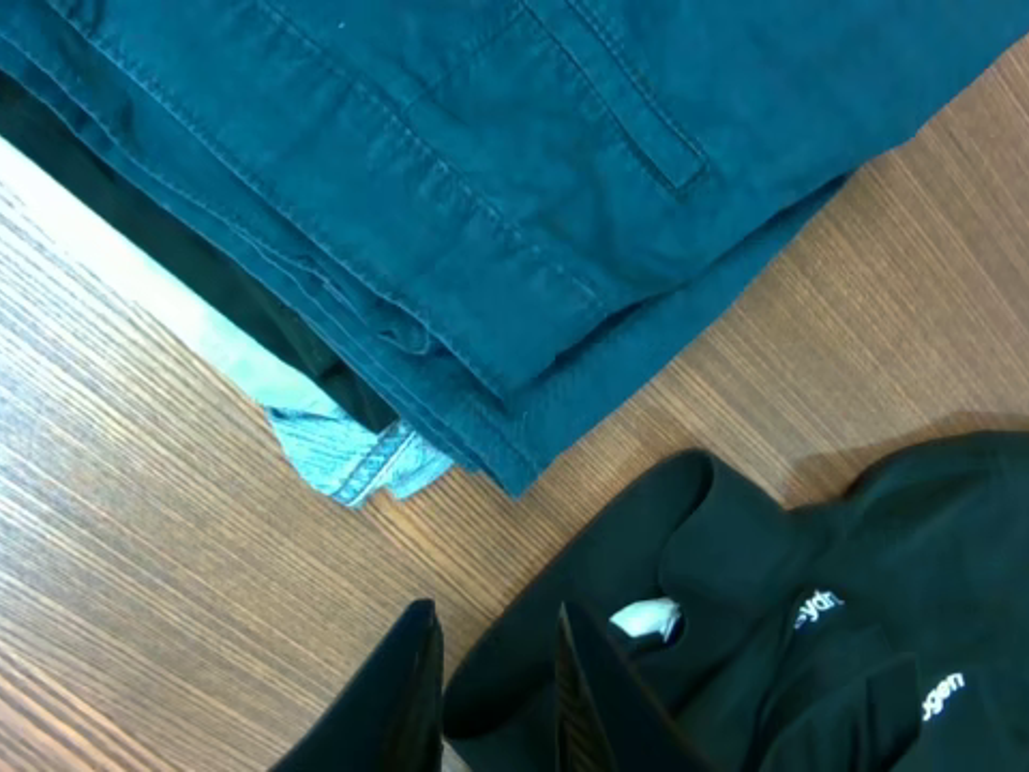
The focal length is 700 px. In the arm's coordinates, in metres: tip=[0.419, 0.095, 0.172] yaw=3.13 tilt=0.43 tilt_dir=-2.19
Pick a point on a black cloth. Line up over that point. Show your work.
Black cloth: at (1, 104)
Where the gripper would land: (390, 441)
Error right in the image ≈ -0.113 m
Error up in the image ≈ 0.105 m
Image right, in the arm's axes = (cos(yaw), sin(yaw)) = (cos(3.13), sin(3.13)) = (-1.000, 0.012)
Image up, in the arm's axes = (-sin(yaw), cos(yaw)) = (-0.012, -1.000)
Move = error right * image right + error up * image up = -0.113 * (-1.000, 0.012) + 0.105 * (-0.012, -1.000) = (0.112, -0.106) m
New position = tip + move = (0.419, 0.095) + (0.112, -0.106) = (0.531, -0.011) m
Distance to move = sqrt(0.112^2 + (-0.106)^2) = 0.154 m
Lined up before the move (within 0.02 m)? 0.154 >= 0.02, so no
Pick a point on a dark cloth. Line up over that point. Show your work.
Dark cloth: at (997, 554)
Where the gripper would land: (390, 441)
Error right in the image ≈ 0.315 m
Error up in the image ≈ -0.077 m
Image right, in the arm's axes = (cos(yaw), sin(yaw)) = (cos(3.13), sin(3.13)) = (-1.000, 0.012)
Image up, in the arm's axes = (-sin(yaw), cos(yaw)) = (-0.012, -1.000)
Move = error right * image right + error up * image up = 0.315 * (-1.000, 0.012) + (-0.077) * (-0.012, -1.000) = (-0.314, 0.081) m
New position = tip + move = (0.419, 0.095) + (-0.314, 0.081) = (0.105, 0.176) m
Distance to move = sqrt((-0.314)^2 + 0.081^2) = 0.324 m
Lined up before the move (within 0.02 m)? 0.324 >= 0.02, so no
